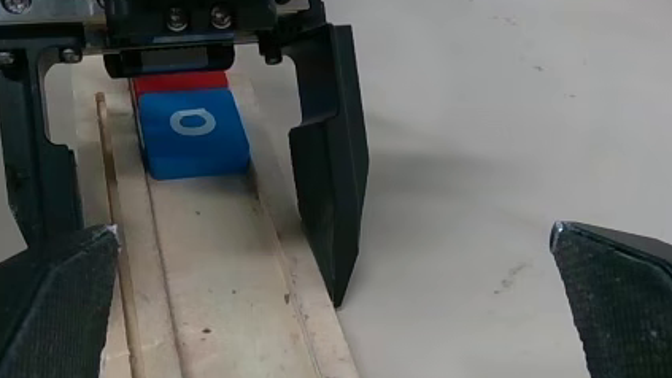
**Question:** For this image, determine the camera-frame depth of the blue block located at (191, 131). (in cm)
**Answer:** 19.2 centimeters

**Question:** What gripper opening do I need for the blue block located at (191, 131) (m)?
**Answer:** 0.031 meters

